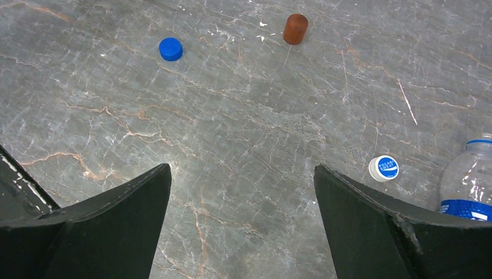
[request] Find the depth of the blue cap. I need it in metres. Answer in a sentence.
[reply] The range from the camera to the blue cap is 0.331 m.
[request] The blue cap, relative to the gripper: left side or right side? Answer in a sentence.
[reply] The side of the gripper that the blue cap is on is the left.
